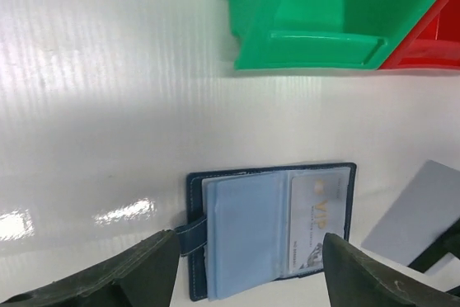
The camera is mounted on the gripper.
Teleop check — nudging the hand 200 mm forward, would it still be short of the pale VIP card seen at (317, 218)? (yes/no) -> no
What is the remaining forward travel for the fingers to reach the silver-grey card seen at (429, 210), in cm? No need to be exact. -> In the gripper's forward direction, the gap from the tips to the silver-grey card seen at (429, 210) measures 4 cm.
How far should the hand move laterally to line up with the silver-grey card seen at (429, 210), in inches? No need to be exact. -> Measured left/right from the fingertips, the silver-grey card seen at (429, 210) sits 4 in right.
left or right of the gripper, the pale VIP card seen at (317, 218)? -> To bring the tool in line with the pale VIP card seen at (317, 218), nudge it right.
